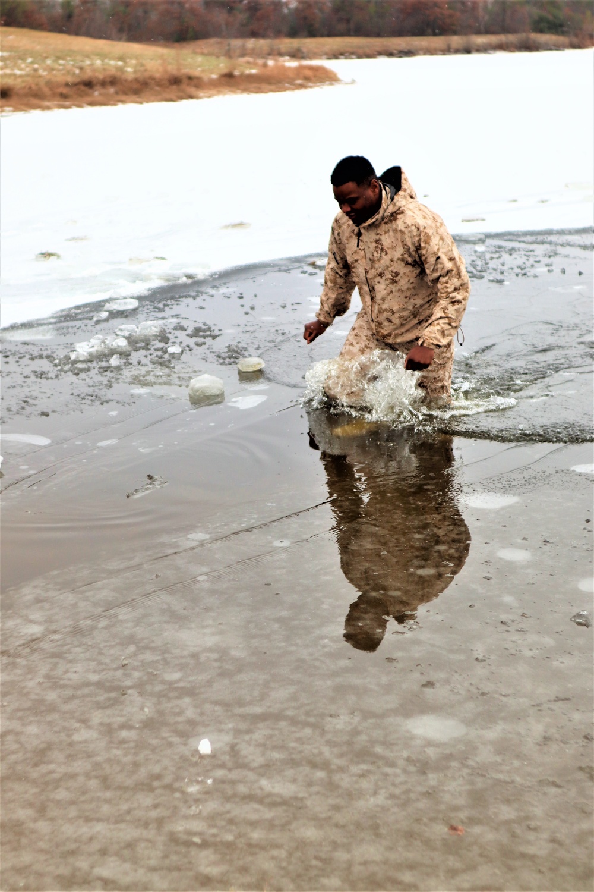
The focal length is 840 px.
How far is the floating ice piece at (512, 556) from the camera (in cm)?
281.1
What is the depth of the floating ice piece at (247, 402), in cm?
467.2
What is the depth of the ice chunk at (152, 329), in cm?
600.0
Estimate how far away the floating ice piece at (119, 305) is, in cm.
679.3
